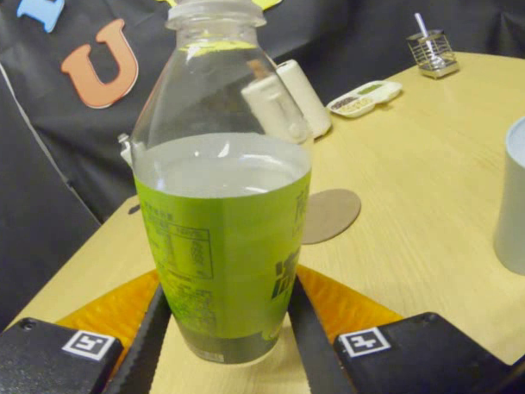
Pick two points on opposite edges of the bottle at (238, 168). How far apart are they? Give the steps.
Physical size ≈ 5.5 cm
Endpoints: (132, 163), (309, 172)
Size in pixels = sqrt((309 - 132)^2 + (172 - 163)^2) = 177 px
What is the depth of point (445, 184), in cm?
22.1
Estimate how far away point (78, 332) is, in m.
0.06
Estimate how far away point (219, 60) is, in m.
0.08
